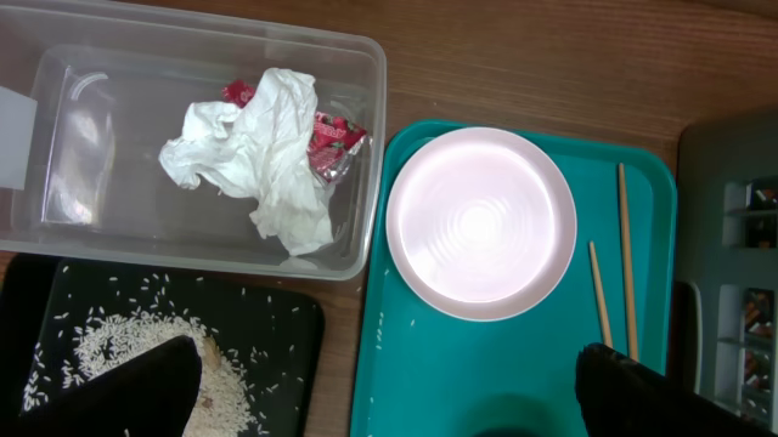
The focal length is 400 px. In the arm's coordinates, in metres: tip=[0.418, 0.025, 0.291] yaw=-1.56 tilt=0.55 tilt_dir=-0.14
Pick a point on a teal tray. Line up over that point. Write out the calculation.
Teal tray: pixel (460, 378)
Where the gripper would land: (360, 278)
Error right in the picture: about 0.098 m
Error up in the picture: about -0.097 m
Picture right, in the arm's axes = (cos(yaw), sin(yaw)) = (cos(-1.56), sin(-1.56)) = (0.011, -1.000)
Picture up, in the arm's axes = (-sin(yaw), cos(yaw)) = (1.000, 0.011)
Move = error right * picture right + error up * picture up = 0.098 * (0.011, -1.000) + (-0.097) * (1.000, 0.011) = (-0.096, -0.099) m
Goal = tip + move = (0.418, 0.025) + (-0.096, -0.099) = (0.322, -0.074) m
Distance to move = sqrt((-0.096)^2 + (-0.099)^2) = 0.138 m
Already lined up (within 0.02 m)? 0.138 >= 0.02, so no
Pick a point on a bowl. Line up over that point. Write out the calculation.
Bowl: pixel (481, 223)
Where the gripper would land: (360, 278)
Error right in the picture: about 0.121 m
Error up in the picture: about 0.055 m
Picture right, in the arm's axes = (cos(yaw), sin(yaw)) = (cos(-1.56), sin(-1.56)) = (0.011, -1.000)
Picture up, in the arm's axes = (-sin(yaw), cos(yaw)) = (1.000, 0.011)
Move = error right * picture right + error up * picture up = 0.121 * (0.011, -1.000) + 0.055 * (1.000, 0.011) = (0.056, -0.120) m
Goal = tip + move = (0.418, 0.025) + (0.056, -0.120) = (0.474, -0.095) m
Distance to move = sqrt(0.056^2 + (-0.120)^2) = 0.132 m
Already lined up (within 0.02 m)? 0.132 >= 0.02, so no
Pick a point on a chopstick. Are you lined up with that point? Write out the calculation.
Chopstick: pixel (623, 177)
Where the gripper would land: (360, 278)
Error right in the picture: about 0.273 m
Error up in the picture: about 0.106 m
Picture right, in the arm's axes = (cos(yaw), sin(yaw)) = (cos(-1.56), sin(-1.56)) = (0.011, -1.000)
Picture up, in the arm's axes = (-sin(yaw), cos(yaw)) = (1.000, 0.011)
Move = error right * picture right + error up * picture up = 0.273 * (0.011, -1.000) + 0.106 * (1.000, 0.011) = (0.109, -0.272) m
Goal = tip + move = (0.418, 0.025) + (0.109, -0.272) = (0.527, -0.247) m
Distance to move = sqrt(0.109^2 + (-0.272)^2) = 0.293 m
Lined up (within 0.02 m)? 0.293 >= 0.02, so no
